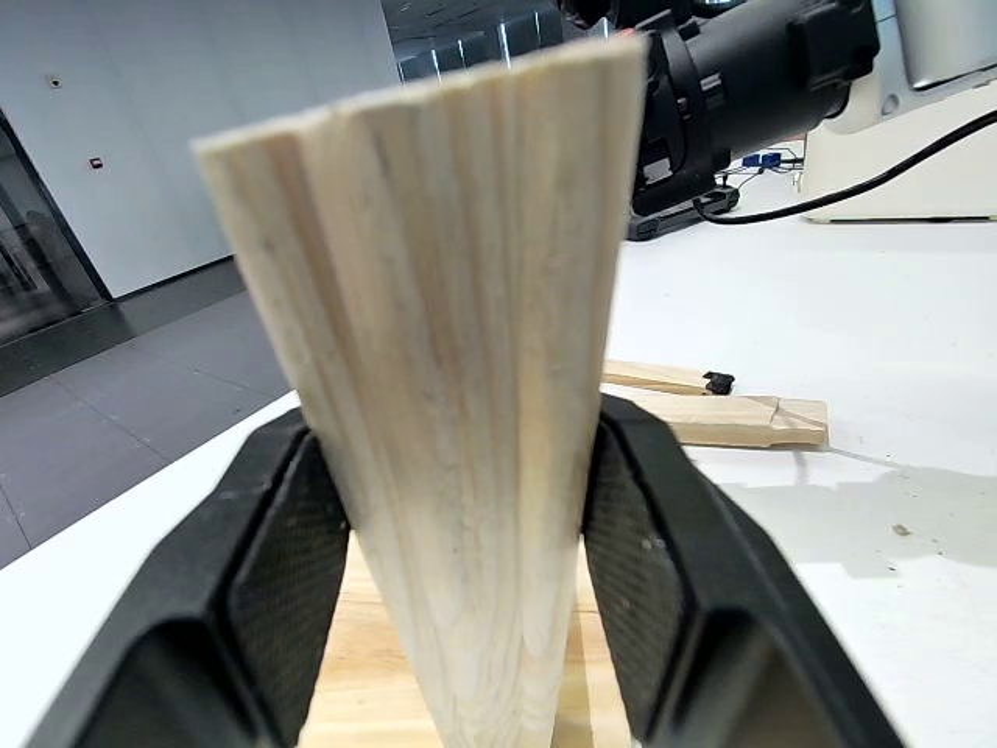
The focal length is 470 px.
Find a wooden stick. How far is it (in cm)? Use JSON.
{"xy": [714, 421], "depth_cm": 28.2}
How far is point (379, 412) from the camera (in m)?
0.066
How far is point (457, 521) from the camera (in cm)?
7.7
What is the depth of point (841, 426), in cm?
28.3
